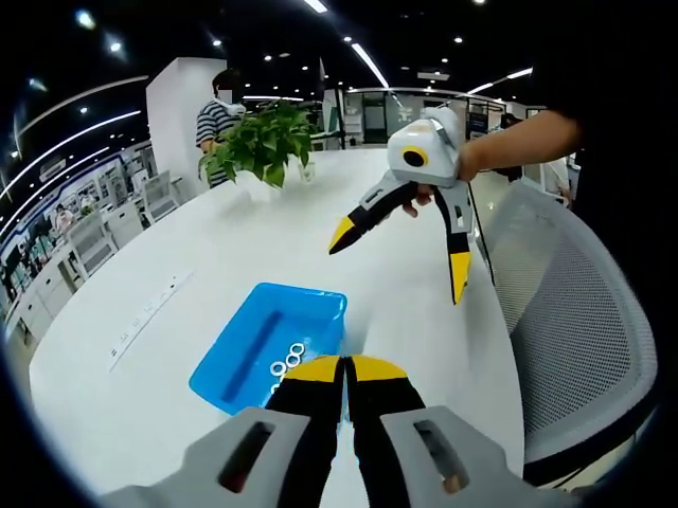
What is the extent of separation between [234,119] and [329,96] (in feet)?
3.338

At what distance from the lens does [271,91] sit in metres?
4.002

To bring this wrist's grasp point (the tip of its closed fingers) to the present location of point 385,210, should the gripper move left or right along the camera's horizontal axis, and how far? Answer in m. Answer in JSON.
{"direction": "right", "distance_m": 0.046}

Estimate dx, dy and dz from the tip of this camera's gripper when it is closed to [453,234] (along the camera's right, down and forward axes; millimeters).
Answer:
(109, -80, 93)

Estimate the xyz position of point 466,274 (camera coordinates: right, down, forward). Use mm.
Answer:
(119, 19, 193)

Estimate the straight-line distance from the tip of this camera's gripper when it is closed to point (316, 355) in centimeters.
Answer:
14.2

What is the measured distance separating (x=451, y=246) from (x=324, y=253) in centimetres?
26.2

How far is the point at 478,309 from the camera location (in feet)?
0.893

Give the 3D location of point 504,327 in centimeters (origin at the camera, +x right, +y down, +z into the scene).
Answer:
(22.1, 10.0, 23.7)

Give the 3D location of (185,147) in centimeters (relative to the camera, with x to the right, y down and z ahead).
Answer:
(-214.6, -146.4, 222.0)

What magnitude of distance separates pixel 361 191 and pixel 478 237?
420 mm

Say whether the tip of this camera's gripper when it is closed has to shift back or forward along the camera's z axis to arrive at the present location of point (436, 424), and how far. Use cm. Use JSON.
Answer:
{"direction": "back", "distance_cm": 6.9}

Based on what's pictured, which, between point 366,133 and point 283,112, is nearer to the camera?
point 283,112

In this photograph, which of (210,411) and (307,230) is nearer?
(210,411)

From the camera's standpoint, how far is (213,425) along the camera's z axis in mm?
157

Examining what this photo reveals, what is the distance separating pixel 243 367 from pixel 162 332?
0.184 m

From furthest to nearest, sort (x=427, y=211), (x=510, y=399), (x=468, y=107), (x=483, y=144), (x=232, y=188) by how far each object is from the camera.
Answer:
(x=468, y=107)
(x=232, y=188)
(x=427, y=211)
(x=483, y=144)
(x=510, y=399)

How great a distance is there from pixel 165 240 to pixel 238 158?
0.362m

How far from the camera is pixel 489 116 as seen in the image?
4106 millimetres

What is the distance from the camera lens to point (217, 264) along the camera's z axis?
0.423 metres

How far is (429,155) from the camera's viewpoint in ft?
0.631

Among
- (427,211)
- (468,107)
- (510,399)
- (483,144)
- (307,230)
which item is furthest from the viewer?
(468,107)

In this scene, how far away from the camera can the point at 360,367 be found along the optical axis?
0.305ft

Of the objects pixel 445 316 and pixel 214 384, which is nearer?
pixel 214 384

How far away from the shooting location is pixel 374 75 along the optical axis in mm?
4131

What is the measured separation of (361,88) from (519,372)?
6614mm

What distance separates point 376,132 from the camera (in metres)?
5.472
